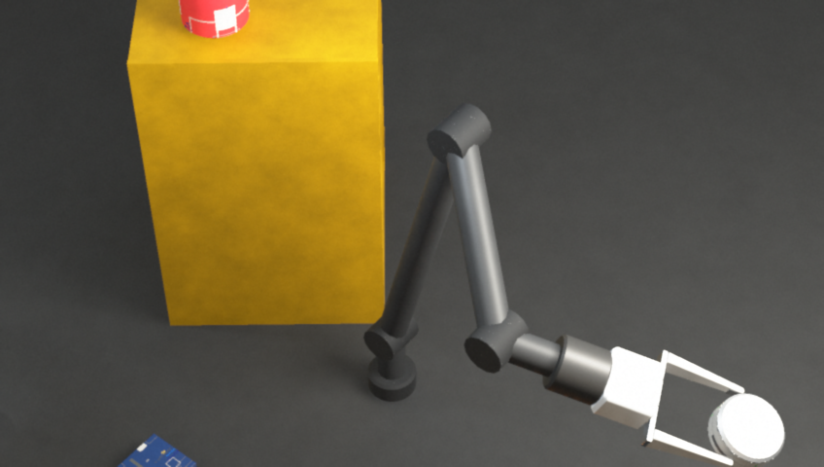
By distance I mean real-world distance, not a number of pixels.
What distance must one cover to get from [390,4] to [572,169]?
0.503 m

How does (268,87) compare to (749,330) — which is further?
(749,330)

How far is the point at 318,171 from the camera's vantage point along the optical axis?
7.650ft

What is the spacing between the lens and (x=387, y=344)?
2.371 meters

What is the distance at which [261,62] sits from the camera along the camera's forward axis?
2190 millimetres

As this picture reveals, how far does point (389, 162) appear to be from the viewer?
278.9 centimetres

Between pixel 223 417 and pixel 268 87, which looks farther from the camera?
pixel 223 417

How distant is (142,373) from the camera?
2.502 meters

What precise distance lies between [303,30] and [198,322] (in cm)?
53.6

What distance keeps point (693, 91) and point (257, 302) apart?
2.793 ft

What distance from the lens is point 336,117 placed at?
225.9cm

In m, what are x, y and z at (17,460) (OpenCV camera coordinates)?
(-0.540, 0.311, 2.399)

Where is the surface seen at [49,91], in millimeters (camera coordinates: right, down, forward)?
(-602, -235, 2906)

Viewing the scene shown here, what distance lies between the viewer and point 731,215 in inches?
106.55

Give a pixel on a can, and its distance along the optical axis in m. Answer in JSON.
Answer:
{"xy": [746, 431], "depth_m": 2.020}

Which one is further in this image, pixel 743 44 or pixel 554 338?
pixel 743 44

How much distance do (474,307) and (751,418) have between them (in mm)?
349

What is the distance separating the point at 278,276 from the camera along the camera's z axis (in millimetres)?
2485
